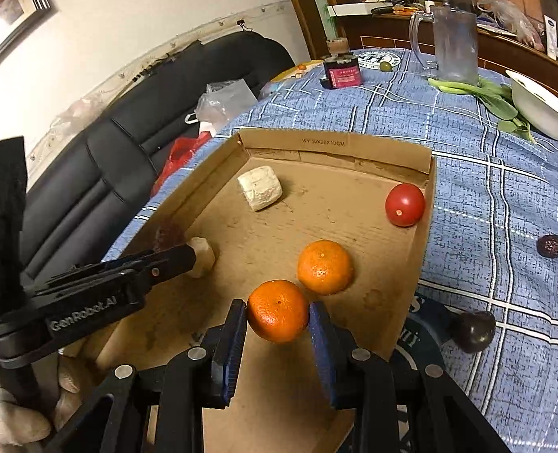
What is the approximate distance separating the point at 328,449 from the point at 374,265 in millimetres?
117

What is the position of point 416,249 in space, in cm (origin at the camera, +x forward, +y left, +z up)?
(13.5, -8.5, -1.3)

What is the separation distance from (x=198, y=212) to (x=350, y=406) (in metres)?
0.223

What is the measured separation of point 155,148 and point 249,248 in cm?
91.2

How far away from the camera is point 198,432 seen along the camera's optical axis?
0.044 metres

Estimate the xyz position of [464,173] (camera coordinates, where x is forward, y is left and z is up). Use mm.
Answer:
(180, -174, 53)

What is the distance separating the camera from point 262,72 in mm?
1034

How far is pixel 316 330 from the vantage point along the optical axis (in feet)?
0.316

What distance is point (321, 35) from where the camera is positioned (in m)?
1.113

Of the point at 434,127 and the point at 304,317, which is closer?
the point at 304,317

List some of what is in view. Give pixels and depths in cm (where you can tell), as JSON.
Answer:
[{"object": "orange", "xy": [324, 267], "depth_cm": 13.8}, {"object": "box", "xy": [420, 246], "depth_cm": 12.6}, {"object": "desk", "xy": [501, 214]}, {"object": "date", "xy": [169, 234], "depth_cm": 22.1}]

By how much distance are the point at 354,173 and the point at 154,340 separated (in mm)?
225

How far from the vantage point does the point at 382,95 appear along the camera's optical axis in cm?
29.5

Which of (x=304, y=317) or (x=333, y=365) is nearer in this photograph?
(x=333, y=365)

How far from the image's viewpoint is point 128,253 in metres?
0.192

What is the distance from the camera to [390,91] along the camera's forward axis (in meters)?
0.305

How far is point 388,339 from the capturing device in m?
0.109

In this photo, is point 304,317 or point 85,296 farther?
point 304,317
